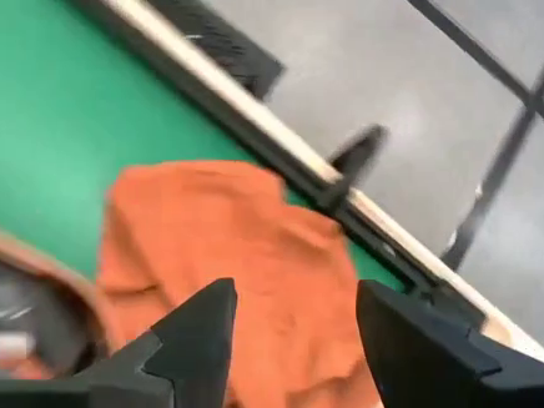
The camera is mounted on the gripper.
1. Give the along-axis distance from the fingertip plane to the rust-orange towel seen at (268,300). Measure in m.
roughly 0.196 meters
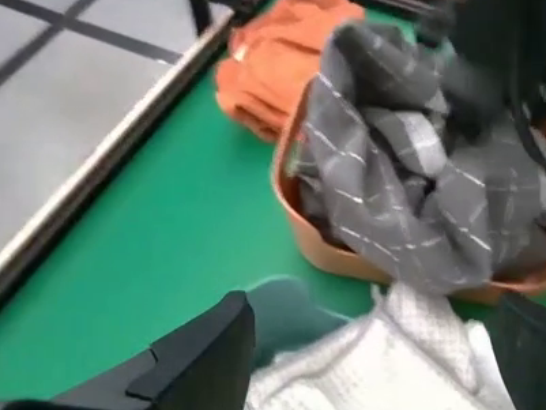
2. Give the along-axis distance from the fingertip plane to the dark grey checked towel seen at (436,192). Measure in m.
roughly 0.210 meters
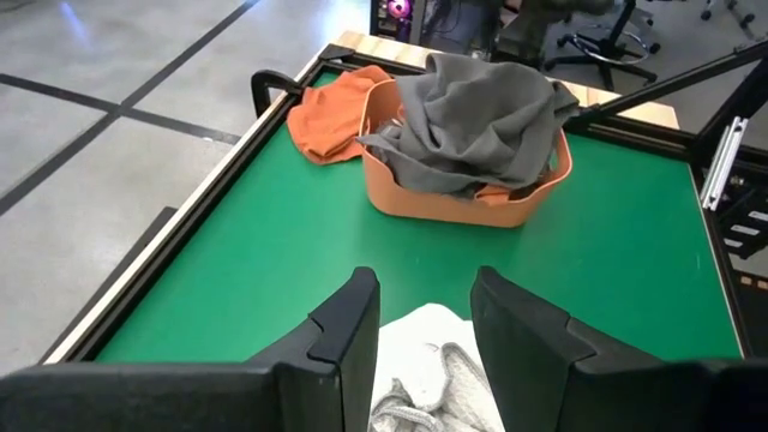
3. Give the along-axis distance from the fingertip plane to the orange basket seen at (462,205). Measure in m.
roughly 0.409 meters
